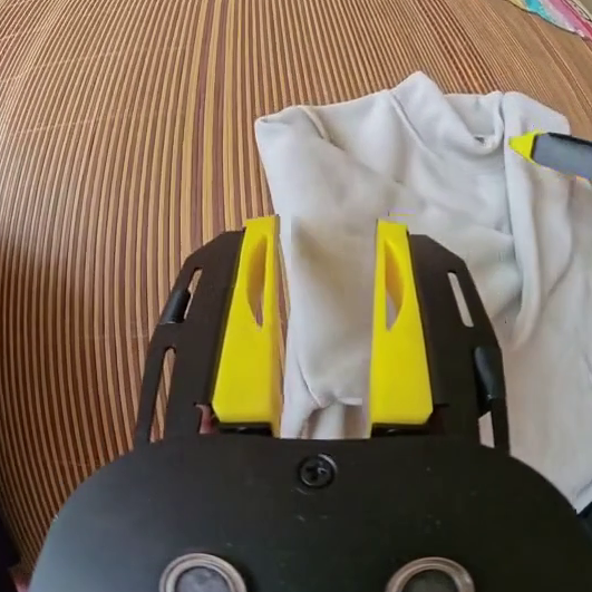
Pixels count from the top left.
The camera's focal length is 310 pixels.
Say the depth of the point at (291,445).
58 mm
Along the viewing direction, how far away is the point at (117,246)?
223 mm
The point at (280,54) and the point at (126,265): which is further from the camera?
the point at (280,54)
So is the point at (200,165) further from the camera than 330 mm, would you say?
no
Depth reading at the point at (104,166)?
229 mm
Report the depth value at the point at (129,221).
228 mm
